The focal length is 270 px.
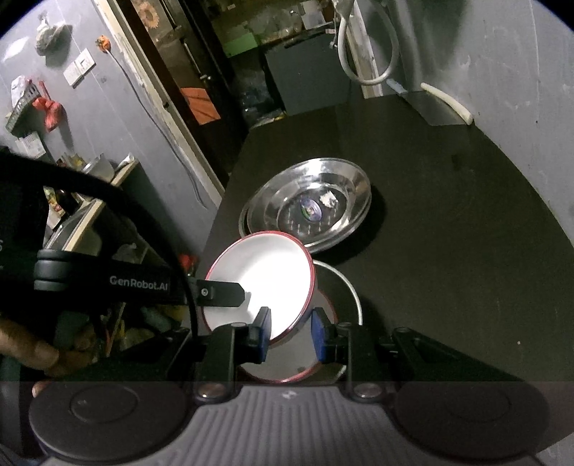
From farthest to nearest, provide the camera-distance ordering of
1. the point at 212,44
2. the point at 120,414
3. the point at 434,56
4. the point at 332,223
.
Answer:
the point at 212,44, the point at 434,56, the point at 332,223, the point at 120,414

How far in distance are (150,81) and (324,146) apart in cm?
77.1

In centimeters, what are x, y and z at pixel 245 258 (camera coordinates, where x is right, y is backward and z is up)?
(-3.4, -19.3, -0.6)

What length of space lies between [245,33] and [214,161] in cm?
129.3

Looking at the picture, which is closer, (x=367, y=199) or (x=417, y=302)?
(x=417, y=302)

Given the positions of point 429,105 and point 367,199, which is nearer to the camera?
point 367,199

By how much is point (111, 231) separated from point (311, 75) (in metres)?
1.19

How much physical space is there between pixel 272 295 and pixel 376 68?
0.85 meters

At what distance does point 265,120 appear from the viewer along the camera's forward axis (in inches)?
65.89

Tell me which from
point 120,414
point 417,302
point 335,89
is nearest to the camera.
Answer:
point 120,414

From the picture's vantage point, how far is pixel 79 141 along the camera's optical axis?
859 mm

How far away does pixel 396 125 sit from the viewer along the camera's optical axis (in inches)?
17.36

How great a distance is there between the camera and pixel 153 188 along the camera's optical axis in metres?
1.08

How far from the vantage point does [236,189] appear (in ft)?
1.53

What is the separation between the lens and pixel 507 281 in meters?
0.20

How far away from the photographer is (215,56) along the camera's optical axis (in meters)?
1.41

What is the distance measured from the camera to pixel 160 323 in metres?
1.24

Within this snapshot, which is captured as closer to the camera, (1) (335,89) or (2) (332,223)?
(2) (332,223)

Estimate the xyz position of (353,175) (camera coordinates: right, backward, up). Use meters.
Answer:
(0.079, -0.326, 0.097)

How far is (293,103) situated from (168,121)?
60.4cm

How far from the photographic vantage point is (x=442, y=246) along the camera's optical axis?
0.833 feet

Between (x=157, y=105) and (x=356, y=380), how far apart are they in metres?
1.07

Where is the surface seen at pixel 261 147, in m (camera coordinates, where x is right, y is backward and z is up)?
(-0.066, -0.547, 0.224)
